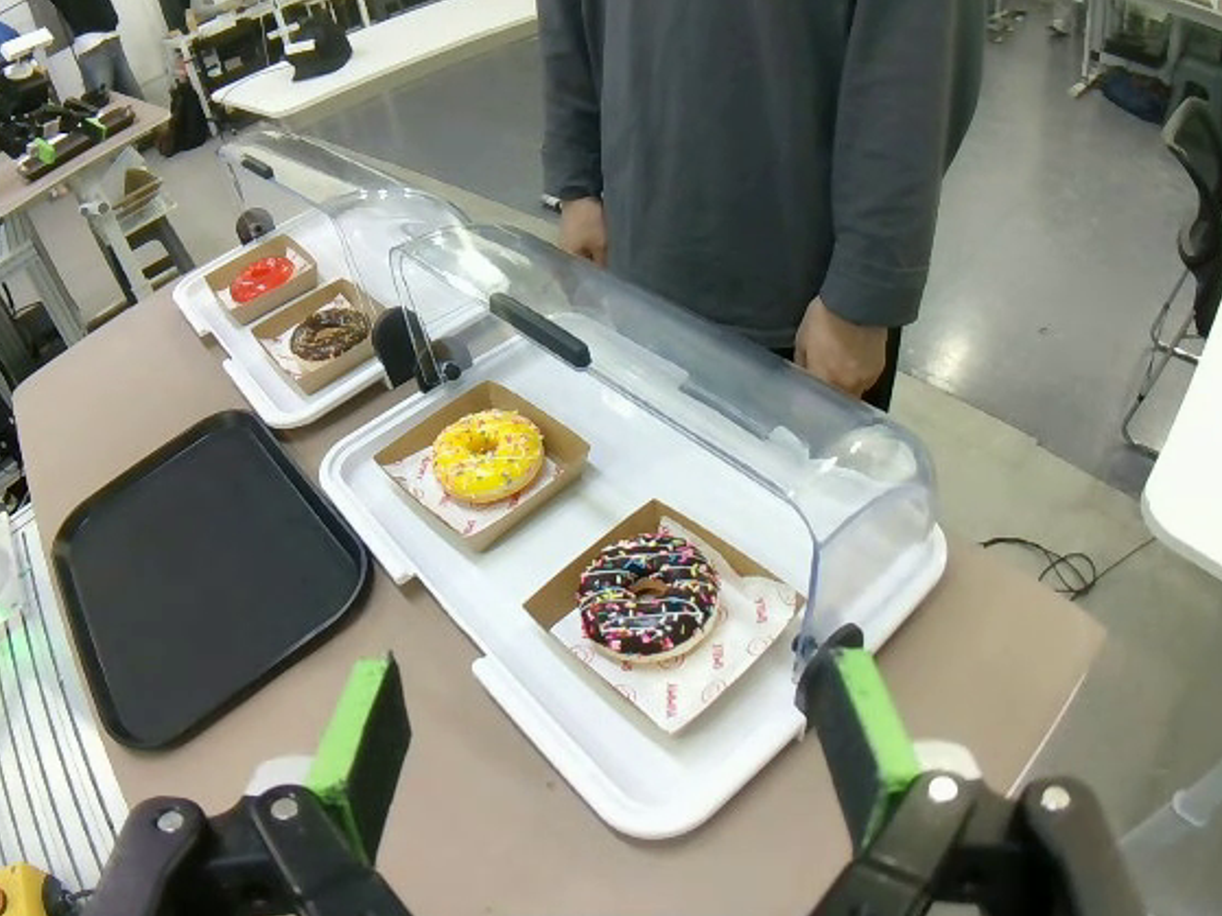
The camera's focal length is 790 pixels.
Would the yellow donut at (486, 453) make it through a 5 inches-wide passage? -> yes
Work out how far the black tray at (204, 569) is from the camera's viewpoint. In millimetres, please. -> 635 millimetres
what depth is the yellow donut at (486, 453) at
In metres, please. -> 0.640 metres
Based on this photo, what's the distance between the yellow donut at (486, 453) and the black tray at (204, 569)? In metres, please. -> 0.276 metres
